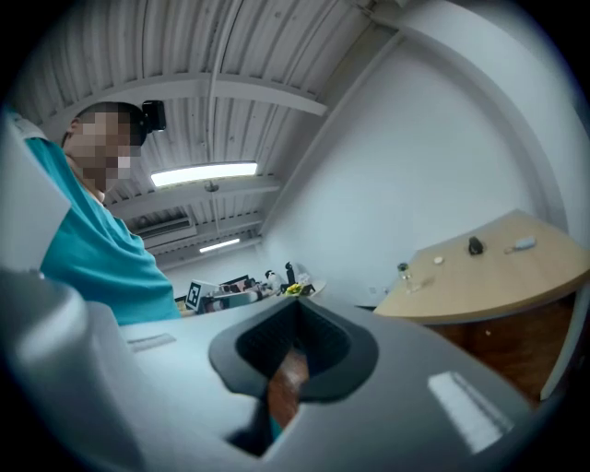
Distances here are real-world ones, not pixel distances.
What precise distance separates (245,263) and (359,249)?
3987 millimetres

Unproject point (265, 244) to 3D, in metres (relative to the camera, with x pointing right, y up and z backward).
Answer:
(-1.009, -0.372, -4.345)

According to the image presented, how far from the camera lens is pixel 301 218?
93.56 inches

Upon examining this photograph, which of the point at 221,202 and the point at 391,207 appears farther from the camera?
the point at 221,202

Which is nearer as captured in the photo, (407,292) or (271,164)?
(407,292)

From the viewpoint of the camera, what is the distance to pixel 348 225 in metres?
1.639

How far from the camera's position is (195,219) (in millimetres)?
2729

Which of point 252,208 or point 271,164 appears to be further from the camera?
point 252,208

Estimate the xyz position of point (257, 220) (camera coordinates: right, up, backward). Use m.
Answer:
(-1.075, 0.339, -3.732)

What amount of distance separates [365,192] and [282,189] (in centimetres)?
151.9

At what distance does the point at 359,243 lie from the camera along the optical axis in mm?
1566

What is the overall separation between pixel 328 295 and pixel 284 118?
2.802 m

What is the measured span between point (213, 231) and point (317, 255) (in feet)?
8.422

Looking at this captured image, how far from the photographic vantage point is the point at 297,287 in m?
1.366

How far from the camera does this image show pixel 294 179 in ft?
7.286

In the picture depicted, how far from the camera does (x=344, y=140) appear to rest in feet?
4.319

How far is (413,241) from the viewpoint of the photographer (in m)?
1.050
